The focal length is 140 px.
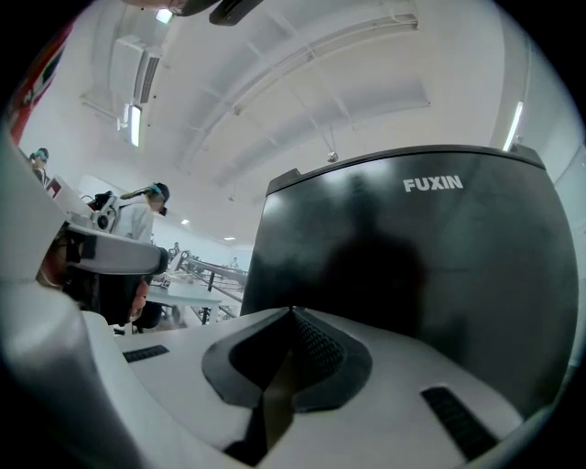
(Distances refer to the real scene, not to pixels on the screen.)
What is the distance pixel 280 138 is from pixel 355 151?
5.538 ft

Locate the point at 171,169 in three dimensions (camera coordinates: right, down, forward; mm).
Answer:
(-3826, -2120, 3265)

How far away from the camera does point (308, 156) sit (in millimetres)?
3062

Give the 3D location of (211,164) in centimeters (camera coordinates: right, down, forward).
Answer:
(-236.5, -206.9, 338.0)

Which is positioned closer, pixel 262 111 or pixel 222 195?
pixel 262 111

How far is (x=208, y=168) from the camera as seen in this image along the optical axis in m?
3.512

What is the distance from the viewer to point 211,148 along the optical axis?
281.7 centimetres

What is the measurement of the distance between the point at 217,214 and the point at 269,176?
2461 mm

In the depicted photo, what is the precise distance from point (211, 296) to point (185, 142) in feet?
11.944

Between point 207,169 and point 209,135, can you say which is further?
point 207,169

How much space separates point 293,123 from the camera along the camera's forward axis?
7.297 ft

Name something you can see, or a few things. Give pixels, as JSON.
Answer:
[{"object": "black fridge", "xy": [413, 274]}]

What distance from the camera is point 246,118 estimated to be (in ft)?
6.974

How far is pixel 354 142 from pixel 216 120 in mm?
2807

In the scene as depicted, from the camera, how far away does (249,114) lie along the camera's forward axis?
2029mm

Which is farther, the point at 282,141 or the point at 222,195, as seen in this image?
the point at 222,195

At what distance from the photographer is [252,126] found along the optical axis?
7.602 ft

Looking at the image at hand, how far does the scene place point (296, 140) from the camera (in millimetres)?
2589
